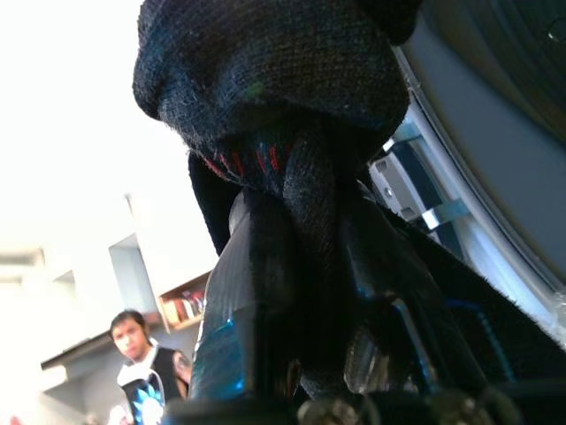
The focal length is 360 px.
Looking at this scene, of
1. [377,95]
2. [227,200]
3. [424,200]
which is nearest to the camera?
[377,95]

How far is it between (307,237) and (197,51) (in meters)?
0.037

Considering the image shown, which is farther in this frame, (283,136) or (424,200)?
(424,200)

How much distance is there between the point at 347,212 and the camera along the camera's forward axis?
65 mm

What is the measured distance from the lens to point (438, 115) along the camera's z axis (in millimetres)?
295

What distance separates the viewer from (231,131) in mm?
64

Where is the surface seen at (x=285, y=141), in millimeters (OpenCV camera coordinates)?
(0, -12, 65)

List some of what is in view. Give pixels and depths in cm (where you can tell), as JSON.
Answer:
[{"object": "person", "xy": [133, 341]}, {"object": "cloth", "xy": [283, 80], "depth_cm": 5.6}]

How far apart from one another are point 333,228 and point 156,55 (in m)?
0.043

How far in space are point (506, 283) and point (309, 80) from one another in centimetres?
29.9

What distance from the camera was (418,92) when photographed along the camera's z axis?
0.298 meters

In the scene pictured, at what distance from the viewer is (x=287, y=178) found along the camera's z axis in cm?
6.6

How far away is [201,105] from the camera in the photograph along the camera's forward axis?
6.2 centimetres

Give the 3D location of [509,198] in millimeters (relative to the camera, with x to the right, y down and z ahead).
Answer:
(169, -6, 265)

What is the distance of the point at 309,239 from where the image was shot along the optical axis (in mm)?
64

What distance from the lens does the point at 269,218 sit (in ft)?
0.209

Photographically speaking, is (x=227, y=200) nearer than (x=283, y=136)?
No
